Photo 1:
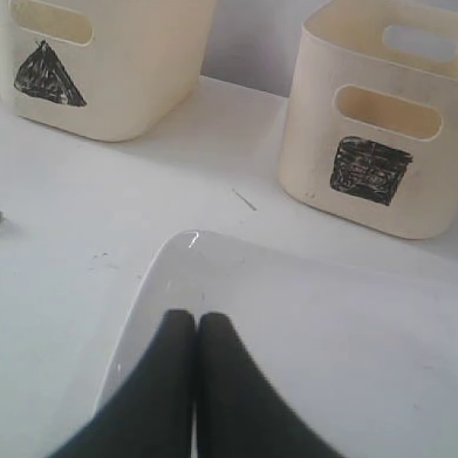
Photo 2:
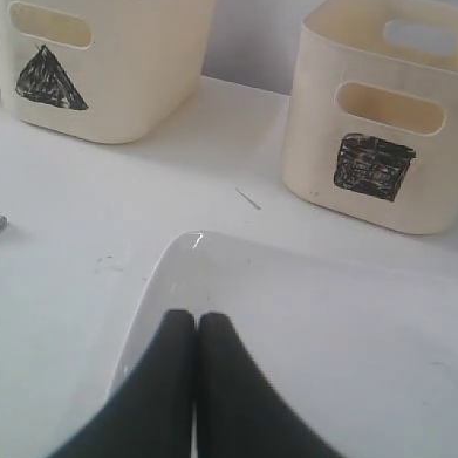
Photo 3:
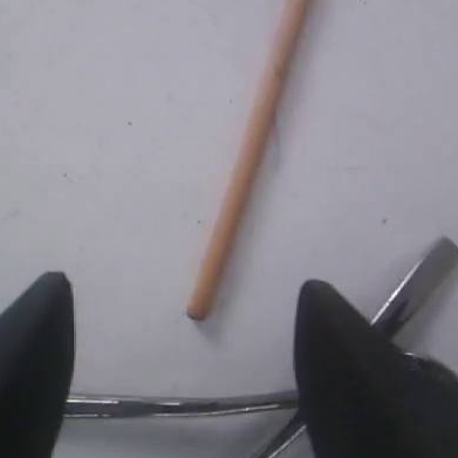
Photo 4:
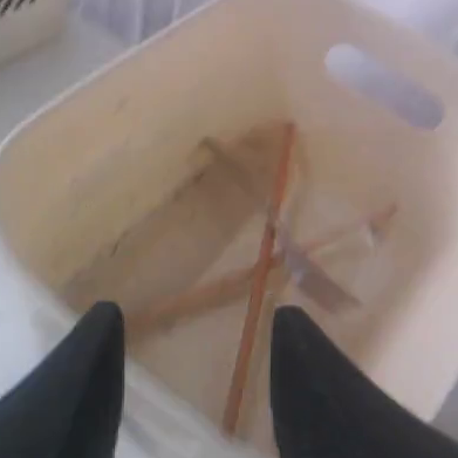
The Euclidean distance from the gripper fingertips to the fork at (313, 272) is 27.5 cm.
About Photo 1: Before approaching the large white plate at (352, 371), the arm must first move 9.8 cm right and 15.5 cm down.
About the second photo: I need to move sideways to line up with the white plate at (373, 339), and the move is 11.8 cm right.
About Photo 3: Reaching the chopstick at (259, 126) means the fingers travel 2.2 cm right, 2.7 cm up and 8.2 cm forward.
